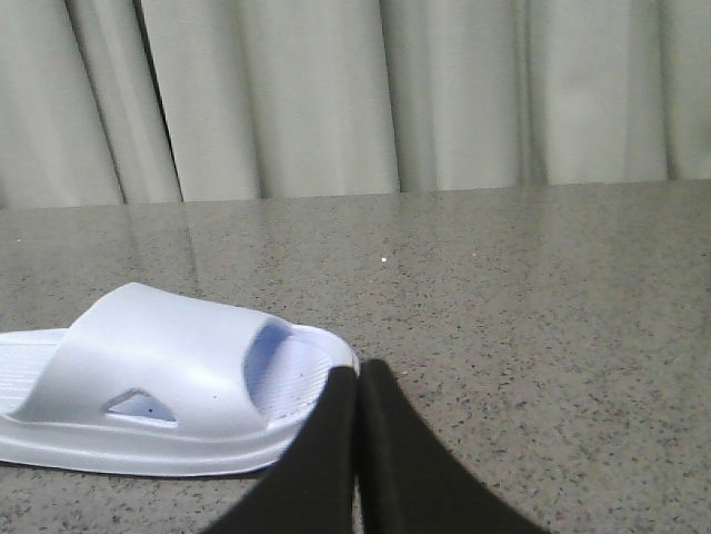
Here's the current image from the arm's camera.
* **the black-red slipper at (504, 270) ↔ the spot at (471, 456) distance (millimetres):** Not in this picture
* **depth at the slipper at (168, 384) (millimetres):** 227
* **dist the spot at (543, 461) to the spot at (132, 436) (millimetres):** 170
